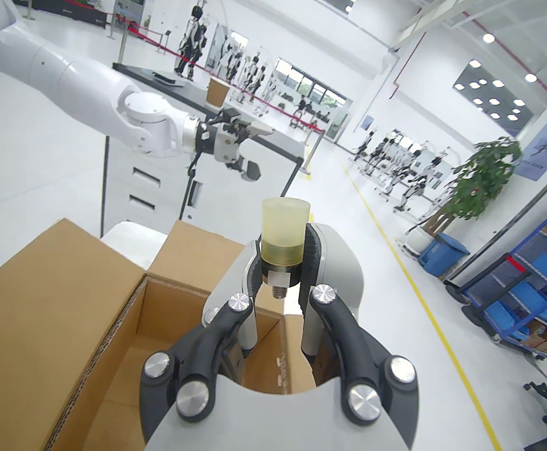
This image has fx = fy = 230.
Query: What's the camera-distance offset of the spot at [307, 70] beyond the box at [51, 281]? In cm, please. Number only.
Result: 503
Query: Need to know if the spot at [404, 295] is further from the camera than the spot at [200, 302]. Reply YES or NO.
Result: YES
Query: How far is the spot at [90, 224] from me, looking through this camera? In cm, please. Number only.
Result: 133
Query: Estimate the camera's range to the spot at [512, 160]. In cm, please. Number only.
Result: 256
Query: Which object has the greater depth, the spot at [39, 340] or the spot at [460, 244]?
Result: spot at [460, 244]
